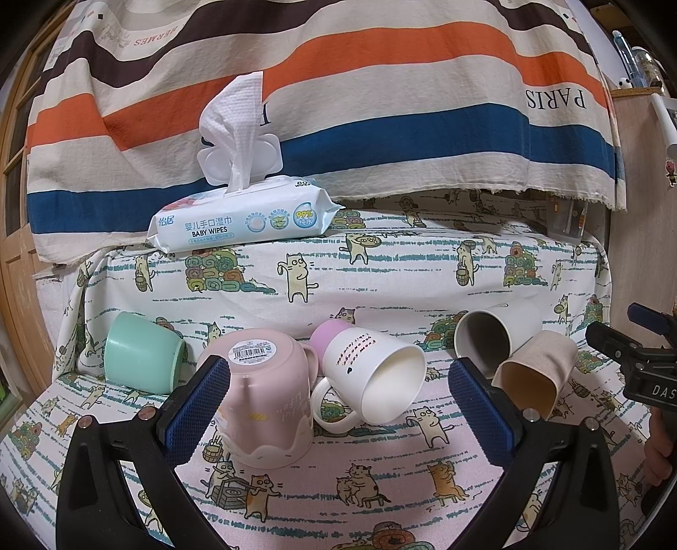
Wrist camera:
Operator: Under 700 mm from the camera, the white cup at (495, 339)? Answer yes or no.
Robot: yes
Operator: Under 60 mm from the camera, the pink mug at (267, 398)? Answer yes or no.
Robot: no
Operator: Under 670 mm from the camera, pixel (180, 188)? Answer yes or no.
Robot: yes
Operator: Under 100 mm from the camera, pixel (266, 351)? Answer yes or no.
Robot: no
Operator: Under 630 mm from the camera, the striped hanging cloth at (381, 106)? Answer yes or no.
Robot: yes
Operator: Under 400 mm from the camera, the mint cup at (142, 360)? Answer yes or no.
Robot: yes
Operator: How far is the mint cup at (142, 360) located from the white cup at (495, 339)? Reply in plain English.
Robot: It's about 436 mm.
